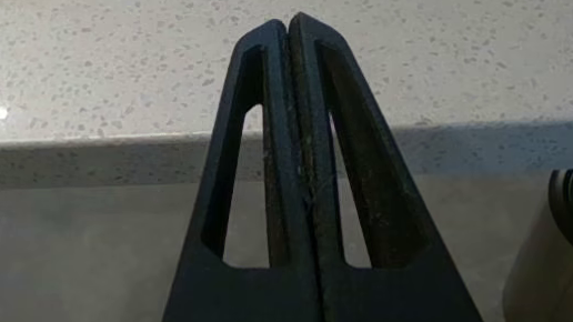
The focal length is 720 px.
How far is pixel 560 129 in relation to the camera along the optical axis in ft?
0.994

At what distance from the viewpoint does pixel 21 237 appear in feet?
3.941

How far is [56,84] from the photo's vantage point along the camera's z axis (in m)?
0.328

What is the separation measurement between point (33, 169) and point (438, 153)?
0.179 meters

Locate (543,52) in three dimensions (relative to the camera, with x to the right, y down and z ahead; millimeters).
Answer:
(113, -48, 321)

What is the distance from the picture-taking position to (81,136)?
1.015 ft

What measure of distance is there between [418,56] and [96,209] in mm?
991

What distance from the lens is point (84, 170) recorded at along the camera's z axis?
31.6 centimetres

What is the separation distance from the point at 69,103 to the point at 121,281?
870mm

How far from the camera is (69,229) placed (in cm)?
120.5

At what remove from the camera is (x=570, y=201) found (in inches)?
34.11

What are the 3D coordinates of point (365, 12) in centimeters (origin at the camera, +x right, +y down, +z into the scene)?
(3.8, -7.1, 34.2)

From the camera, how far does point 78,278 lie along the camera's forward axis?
1157 millimetres

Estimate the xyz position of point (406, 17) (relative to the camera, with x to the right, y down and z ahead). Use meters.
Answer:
(0.057, -0.068, 0.339)

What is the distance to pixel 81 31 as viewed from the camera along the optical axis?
0.348m
